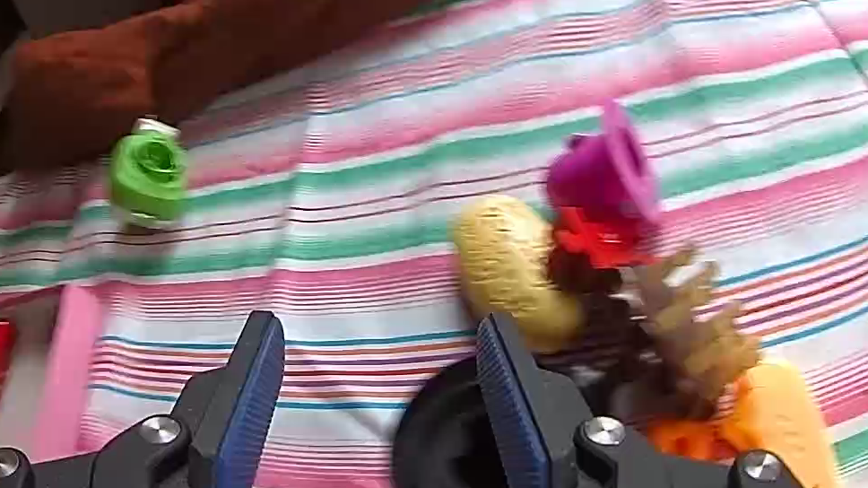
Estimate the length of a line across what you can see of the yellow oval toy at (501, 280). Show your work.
True size ≈ 3.4 cm
Edges: (466, 294), (546, 263)
Size in the image = √((546 − 466)² + (294 − 263)²) = 86 px
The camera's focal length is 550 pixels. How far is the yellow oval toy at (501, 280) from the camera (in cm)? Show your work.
Depth = focal length × true size / size in the image = 550 × 3.4 / 86 = 21.7 cm
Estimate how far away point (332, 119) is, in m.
0.339
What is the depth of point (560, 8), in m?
0.315
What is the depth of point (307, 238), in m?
0.292
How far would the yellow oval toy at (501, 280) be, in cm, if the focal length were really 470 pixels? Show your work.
Depth = focal length × true size / size in the image = 470 × 3.4 / 86 = 18.6 cm
